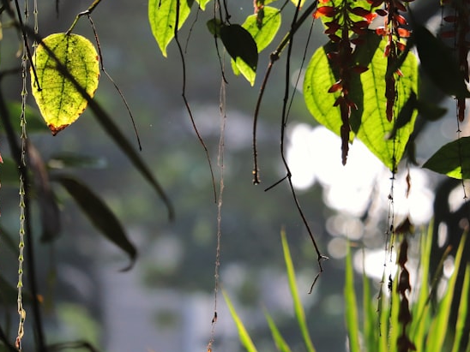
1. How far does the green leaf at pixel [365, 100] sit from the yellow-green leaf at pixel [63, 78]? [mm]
322 millimeters
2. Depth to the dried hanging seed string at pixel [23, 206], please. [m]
1.109 meters
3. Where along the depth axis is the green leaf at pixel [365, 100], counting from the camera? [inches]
52.1 inches
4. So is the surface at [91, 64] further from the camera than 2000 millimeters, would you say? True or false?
false
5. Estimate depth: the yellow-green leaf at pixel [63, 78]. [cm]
128.1 centimeters
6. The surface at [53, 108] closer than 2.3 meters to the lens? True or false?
true
